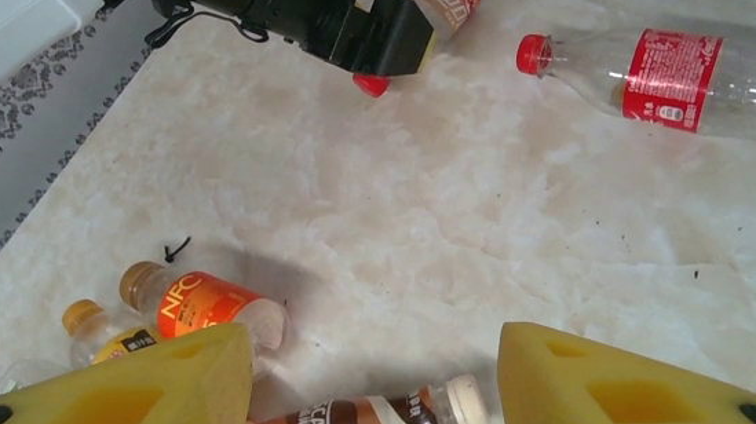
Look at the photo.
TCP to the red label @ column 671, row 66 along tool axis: 25.1 centimetres
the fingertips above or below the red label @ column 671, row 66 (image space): below
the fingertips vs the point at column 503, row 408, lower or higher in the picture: higher
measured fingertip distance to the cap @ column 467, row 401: 26.0 centimetres
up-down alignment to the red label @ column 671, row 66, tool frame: down by 2.9 centimetres
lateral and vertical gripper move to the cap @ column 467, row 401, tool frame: right by 5.7 centimetres; down by 20.3 centimetres
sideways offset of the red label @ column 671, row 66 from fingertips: right by 18.6 centimetres
